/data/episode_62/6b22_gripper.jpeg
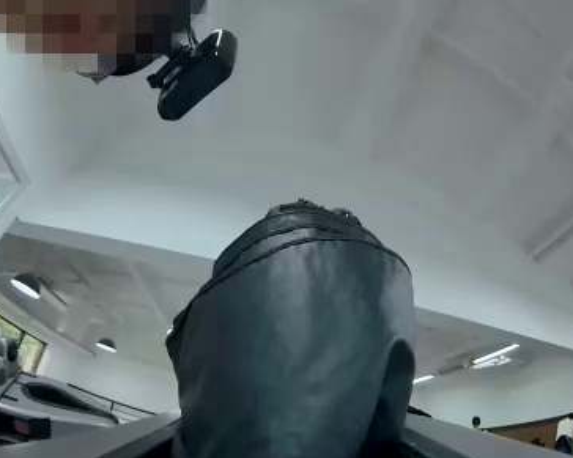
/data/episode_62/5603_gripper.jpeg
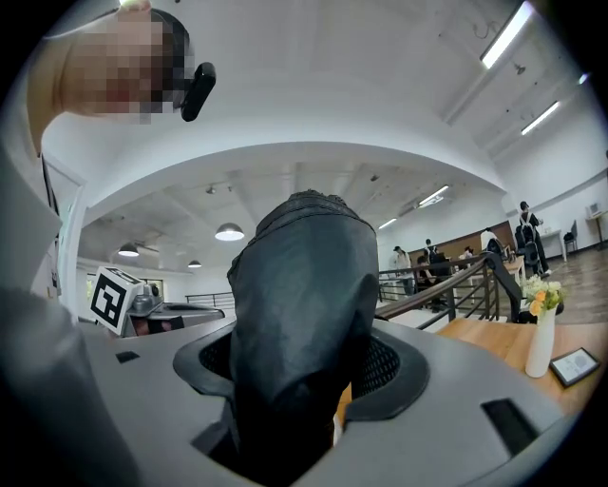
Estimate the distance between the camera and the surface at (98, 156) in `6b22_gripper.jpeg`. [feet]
6.4

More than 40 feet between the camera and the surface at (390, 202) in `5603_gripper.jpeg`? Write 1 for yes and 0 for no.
0

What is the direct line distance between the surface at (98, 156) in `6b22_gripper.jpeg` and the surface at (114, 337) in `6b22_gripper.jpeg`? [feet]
19.9

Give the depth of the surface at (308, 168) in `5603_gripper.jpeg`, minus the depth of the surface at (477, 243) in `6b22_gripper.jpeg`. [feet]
3.0

